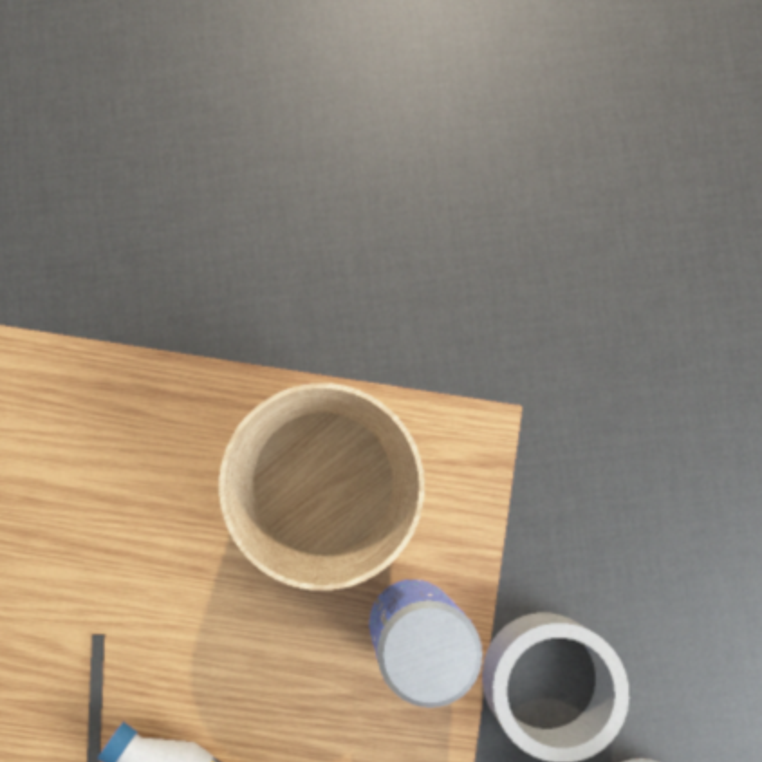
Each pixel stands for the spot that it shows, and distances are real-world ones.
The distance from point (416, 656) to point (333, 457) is 7 in.
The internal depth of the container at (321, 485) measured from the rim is 5 in.
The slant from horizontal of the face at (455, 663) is 0 degrees.
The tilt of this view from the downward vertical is 6 degrees.
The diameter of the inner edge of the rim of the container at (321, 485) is 5 in.
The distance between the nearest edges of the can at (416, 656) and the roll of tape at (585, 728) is 1 in.
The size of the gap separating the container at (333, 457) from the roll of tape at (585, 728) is 5 in.
